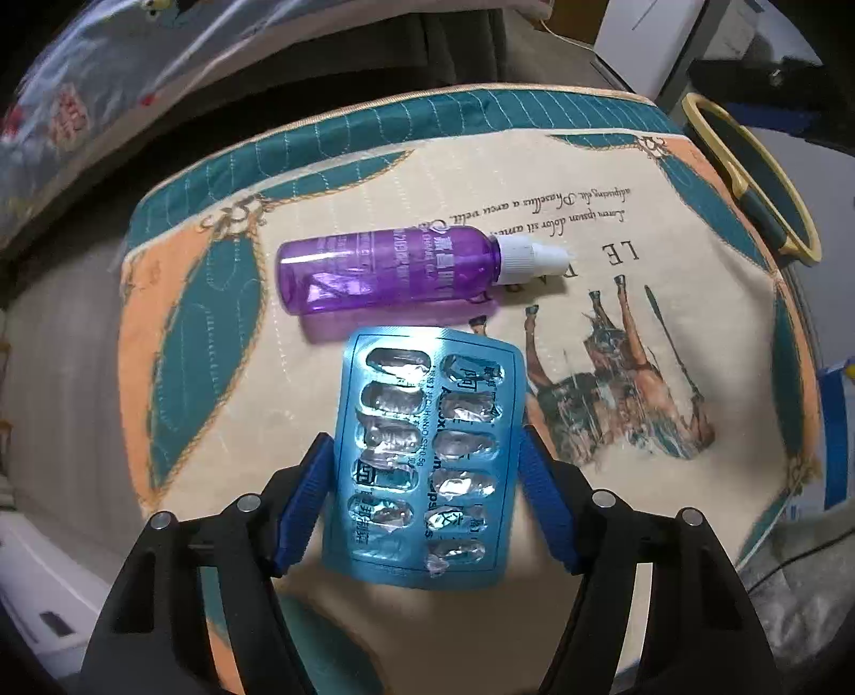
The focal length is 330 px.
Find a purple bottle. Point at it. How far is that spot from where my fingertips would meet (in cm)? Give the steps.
Where the fingertips would meet: pixel (427, 439), depth ≈ 13.1 cm
Purple bottle: pixel (390, 268), depth ≈ 12.1 cm
Forward = object depth − fingertip depth = 12.1 − 13.1 = -1.0 cm
Right of the fingertips ≈ -1.4 cm
Down from the fingertips ≈ -6.7 cm
Straight-line distance = √(forward² + right² + down²) = √((-1.0)² + (-1.4)² + (-6.7)²) = 6.9 cm
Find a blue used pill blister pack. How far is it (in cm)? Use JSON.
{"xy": [428, 455], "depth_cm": 10.8}
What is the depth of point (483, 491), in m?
0.107
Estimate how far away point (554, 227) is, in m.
0.161
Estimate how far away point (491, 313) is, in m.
0.147
